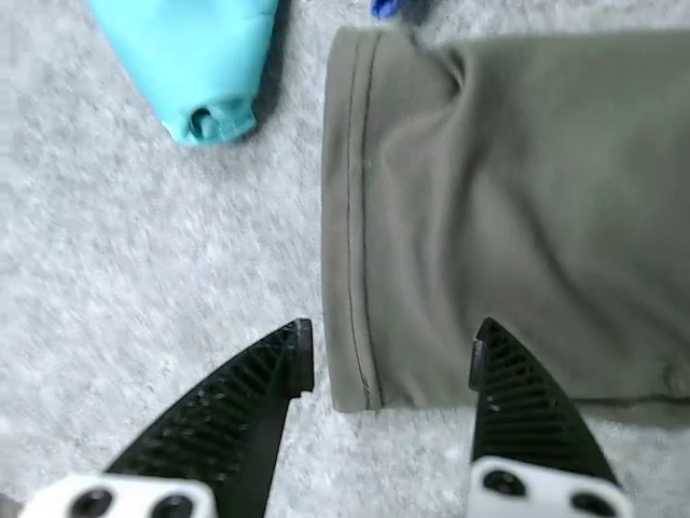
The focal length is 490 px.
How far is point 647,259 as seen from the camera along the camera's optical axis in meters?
0.195

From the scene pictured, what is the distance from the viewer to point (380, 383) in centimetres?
22.5

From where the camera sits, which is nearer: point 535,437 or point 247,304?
point 535,437

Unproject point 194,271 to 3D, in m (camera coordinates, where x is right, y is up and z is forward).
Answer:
(-0.067, -0.008, 0.243)

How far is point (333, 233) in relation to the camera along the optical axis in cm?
22.4

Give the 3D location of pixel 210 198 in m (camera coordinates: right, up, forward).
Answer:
(-0.058, 0.027, 0.239)

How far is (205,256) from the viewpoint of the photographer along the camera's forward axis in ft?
0.791

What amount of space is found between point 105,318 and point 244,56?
149mm

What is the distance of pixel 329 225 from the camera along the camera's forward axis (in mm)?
224

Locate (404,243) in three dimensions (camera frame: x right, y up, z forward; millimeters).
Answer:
(33, 5, 217)

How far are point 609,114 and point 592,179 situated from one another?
1.04 inches

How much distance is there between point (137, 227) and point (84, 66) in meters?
0.083

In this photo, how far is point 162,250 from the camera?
9.67 inches

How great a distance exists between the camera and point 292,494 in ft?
0.799

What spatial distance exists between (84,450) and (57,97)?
18.5 centimetres

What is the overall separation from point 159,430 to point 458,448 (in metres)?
0.170

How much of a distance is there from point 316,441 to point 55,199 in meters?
0.182

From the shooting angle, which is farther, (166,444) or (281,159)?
(281,159)

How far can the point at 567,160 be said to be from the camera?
0.658ft

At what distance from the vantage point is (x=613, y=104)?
19.7 cm

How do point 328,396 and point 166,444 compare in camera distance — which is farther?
point 328,396
